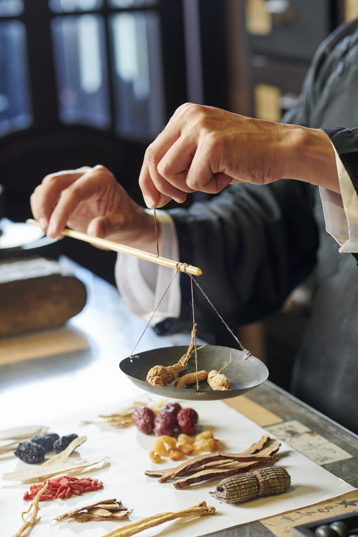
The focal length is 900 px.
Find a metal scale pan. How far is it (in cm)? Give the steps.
Pixel: (207, 362)
Opposite edges: (119, 366), (267, 374)
Apparent size = √((267 - 119)² + (374 - 366)²) = 148 px
True size ≈ 11.5 cm
Distance = focal length · true size / apparent size = 900 · 11.5 / 148 = 69.9 cm
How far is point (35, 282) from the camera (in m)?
1.02
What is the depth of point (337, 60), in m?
0.96
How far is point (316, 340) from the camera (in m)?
0.93
